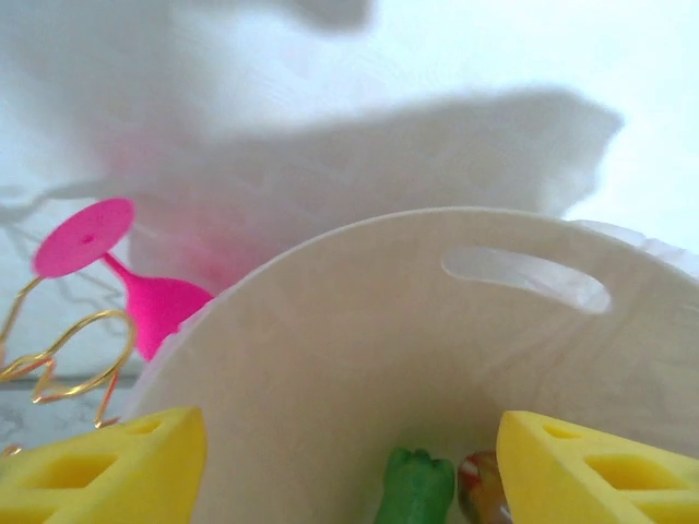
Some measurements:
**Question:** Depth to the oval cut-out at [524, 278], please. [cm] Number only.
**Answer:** 23.6

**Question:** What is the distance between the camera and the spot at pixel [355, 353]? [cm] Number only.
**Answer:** 28.9

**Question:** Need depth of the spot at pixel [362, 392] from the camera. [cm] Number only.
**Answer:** 32.8

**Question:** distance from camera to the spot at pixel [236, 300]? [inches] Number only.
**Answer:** 8.7

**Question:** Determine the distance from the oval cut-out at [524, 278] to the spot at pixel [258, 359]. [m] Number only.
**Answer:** 0.154

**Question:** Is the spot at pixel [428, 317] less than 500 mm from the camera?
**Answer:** Yes

